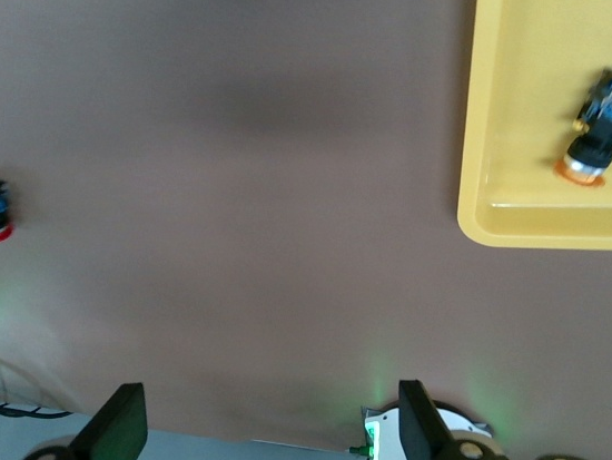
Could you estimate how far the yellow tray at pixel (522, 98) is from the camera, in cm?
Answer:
It's about 32.1 centimetres away.
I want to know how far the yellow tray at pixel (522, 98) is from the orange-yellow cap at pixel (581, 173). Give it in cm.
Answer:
Approximately 7.0 centimetres.
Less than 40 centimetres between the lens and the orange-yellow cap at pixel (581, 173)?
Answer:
Yes
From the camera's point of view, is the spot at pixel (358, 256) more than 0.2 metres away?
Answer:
Yes
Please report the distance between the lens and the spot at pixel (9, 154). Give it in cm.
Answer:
I'd say 45.7 centimetres.
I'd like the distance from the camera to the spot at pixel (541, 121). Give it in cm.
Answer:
Around 33.0 centimetres.
